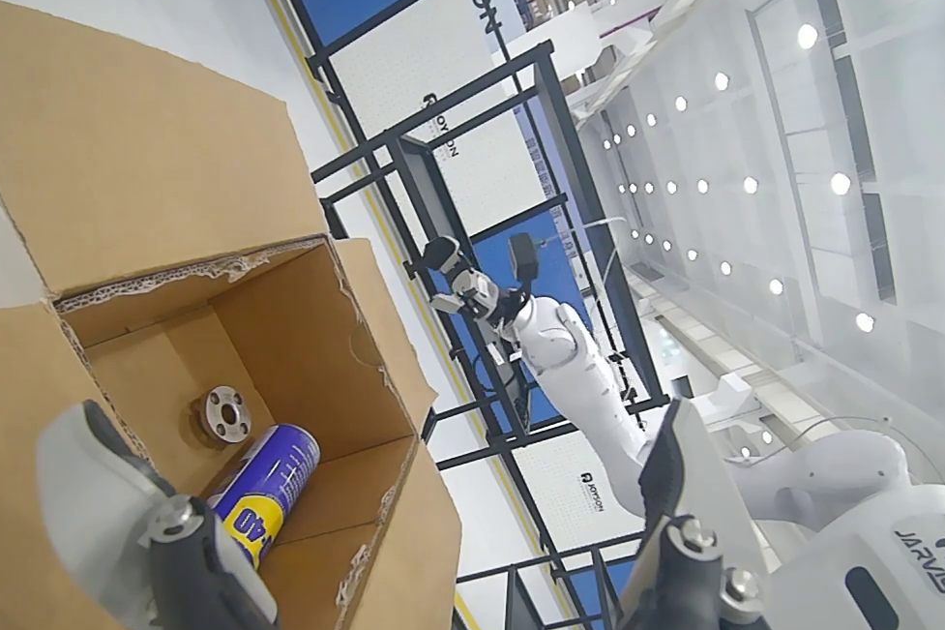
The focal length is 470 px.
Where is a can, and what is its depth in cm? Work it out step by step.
Pixel: (259, 495)
Edges: (235, 470), (293, 506)
Size in pixels = √((293 − 235)² + (506 − 470)²) = 68 px
Actual size ≈ 5.8 cm
Depth = focal length × actual size / size in pixels = 470 × 5.8 / 68 = 40.1 cm
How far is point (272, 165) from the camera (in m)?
0.360
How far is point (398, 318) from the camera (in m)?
0.575
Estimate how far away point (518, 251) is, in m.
0.610
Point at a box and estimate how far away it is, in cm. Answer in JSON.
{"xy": [156, 190], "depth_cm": 23.2}
